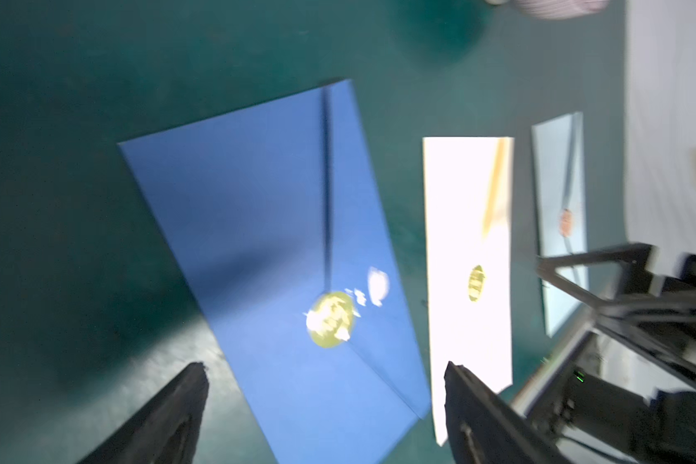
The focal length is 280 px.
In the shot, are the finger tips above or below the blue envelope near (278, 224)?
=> The finger tips appear below the blue envelope near (278, 224) in the shot.
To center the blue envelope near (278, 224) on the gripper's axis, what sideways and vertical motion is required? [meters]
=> The in-plane displacement from the gripper axis to the blue envelope near (278, 224) amounts to 0.024 m to the left and 0.026 m up.
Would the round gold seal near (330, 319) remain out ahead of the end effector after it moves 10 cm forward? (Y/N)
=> N
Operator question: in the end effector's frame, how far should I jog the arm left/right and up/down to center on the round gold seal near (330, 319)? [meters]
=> Shift 0.002 m to the right and 0.028 m down.
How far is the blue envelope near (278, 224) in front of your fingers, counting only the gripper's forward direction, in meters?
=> 0.059 m or so.
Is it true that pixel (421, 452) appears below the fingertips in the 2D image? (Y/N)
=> Y.
